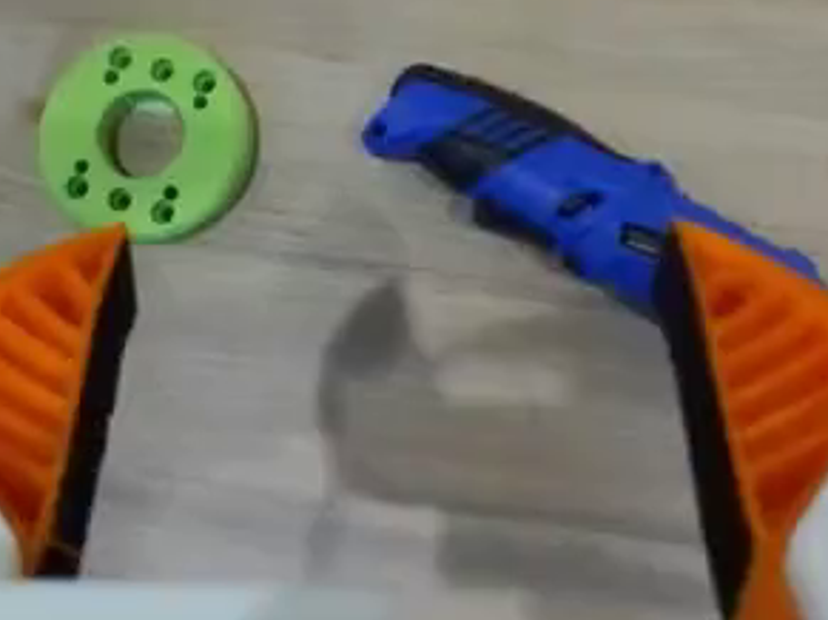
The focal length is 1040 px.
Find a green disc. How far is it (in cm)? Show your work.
Position in the image: (146, 66)
Edge pixels: (41, 137), (254, 137)
Size in pixels = 254 - 41 = 213 px
Physical size ~ 9.1 cm
Depth = focal length * physical size / size in pixels = 1040 * 9.1 / 213 = 44.4 cm
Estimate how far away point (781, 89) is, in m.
0.440
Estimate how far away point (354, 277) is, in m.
0.441
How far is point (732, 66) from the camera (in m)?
0.443
